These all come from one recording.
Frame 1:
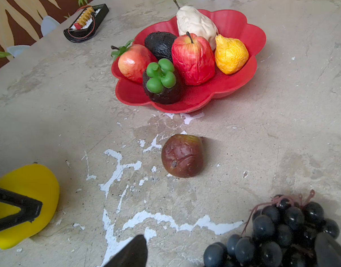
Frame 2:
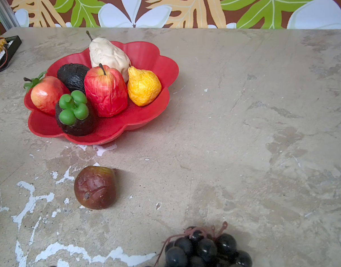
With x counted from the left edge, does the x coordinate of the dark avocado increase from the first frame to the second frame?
no
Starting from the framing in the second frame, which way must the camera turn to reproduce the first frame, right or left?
left
